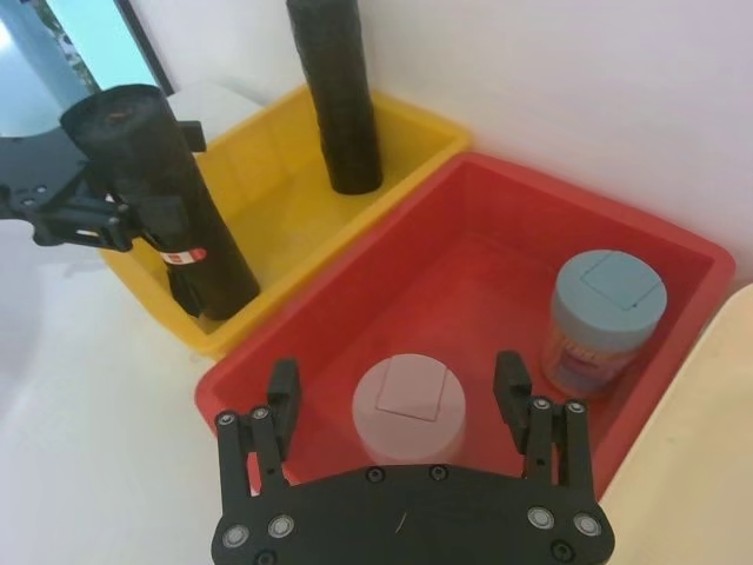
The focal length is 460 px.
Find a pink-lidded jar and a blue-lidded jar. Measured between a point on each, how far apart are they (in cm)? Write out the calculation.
Pink-lidded jar: pixel (407, 410), depth ~ 19.7 cm
Blue-lidded jar: pixel (604, 317), depth ~ 21.1 cm
Difference in the image plane ~ 9.9 cm
Depth difference = 21.1 - 19.7 = 1.4 cm
Straight-line distance = sqrt(difference in the image plane**2 + depth difference**2) = sqrt(9.9**2 + 1.4**2) = 10.0 cm
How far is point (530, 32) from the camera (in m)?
0.265
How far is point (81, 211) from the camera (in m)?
0.221
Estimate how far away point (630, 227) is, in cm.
26.3
